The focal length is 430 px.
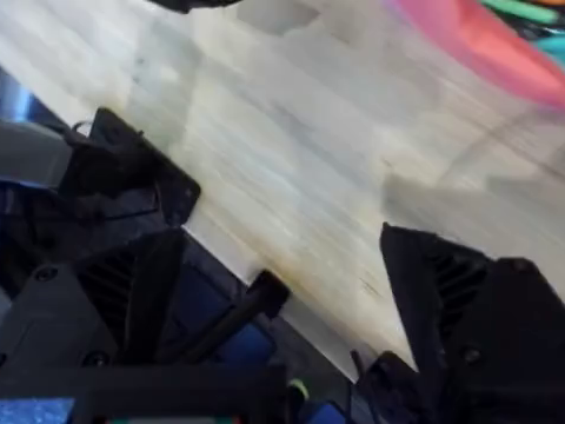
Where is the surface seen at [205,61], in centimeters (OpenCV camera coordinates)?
(-9.4, -18.2, 51.9)

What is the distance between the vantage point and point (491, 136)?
393mm

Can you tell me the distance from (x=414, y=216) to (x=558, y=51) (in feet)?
0.612

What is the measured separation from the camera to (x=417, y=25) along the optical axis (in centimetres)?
36.9

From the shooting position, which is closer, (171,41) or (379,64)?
(379,64)

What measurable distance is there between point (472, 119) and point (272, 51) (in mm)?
223

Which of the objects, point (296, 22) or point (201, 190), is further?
point (201, 190)

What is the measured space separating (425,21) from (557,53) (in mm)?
102

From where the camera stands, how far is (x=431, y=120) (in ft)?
1.360

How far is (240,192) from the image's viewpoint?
538 mm

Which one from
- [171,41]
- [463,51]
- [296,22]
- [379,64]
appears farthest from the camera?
[171,41]

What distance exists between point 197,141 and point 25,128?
19.8cm

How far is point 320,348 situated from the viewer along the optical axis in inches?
20.95

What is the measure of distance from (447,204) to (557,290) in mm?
122

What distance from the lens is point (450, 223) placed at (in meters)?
0.427

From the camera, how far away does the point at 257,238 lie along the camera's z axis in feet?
1.775

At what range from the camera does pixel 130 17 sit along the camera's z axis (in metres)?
0.558

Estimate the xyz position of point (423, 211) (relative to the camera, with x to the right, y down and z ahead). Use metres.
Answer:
(0.142, -0.001, 0.437)

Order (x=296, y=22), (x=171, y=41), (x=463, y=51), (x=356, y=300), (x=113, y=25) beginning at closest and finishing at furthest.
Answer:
1. (x=463, y=51)
2. (x=296, y=22)
3. (x=356, y=300)
4. (x=171, y=41)
5. (x=113, y=25)

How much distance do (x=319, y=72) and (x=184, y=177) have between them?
227mm

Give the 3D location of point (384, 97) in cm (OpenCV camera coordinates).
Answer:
(10.2, -11.5, 43.1)

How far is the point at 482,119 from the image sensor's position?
394 millimetres

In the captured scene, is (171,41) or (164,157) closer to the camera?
(171,41)
